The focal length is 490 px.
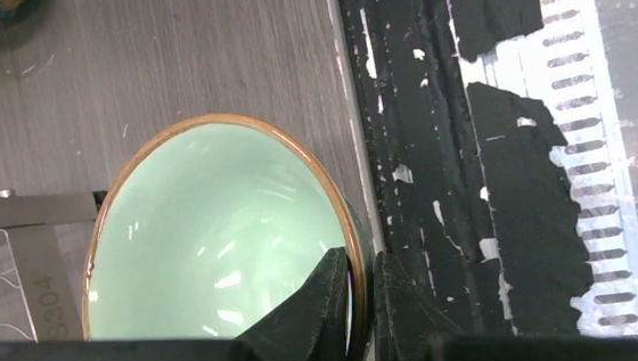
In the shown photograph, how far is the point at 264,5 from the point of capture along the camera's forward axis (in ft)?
1.04

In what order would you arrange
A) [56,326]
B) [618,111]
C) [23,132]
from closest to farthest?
[618,111], [56,326], [23,132]

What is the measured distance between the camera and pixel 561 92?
0.24m

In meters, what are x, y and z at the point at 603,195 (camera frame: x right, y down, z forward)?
(0.140, 0.007, 0.228)

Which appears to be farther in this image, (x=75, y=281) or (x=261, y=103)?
(x=75, y=281)

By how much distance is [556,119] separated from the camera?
0.24 metres

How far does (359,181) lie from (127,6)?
21.7 cm

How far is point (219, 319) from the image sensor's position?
0.627 ft

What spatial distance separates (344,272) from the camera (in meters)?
0.12

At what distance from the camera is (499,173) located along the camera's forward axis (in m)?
0.25

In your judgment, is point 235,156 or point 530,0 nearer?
point 235,156

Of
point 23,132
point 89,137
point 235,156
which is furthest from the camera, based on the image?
point 23,132

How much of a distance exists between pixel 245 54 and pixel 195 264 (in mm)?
172

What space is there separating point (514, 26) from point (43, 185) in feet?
1.22

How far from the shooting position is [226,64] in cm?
33.1

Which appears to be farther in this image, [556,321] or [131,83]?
[131,83]

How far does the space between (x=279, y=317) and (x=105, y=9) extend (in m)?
0.36

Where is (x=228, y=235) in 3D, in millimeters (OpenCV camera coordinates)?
(-34, 21, 191)

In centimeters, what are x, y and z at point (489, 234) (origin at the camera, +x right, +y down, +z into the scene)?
(9.2, 2.9, 25.6)

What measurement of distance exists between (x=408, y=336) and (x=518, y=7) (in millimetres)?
220

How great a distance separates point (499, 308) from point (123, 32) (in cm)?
31.6

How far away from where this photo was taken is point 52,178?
0.41 m

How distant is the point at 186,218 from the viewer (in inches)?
7.53
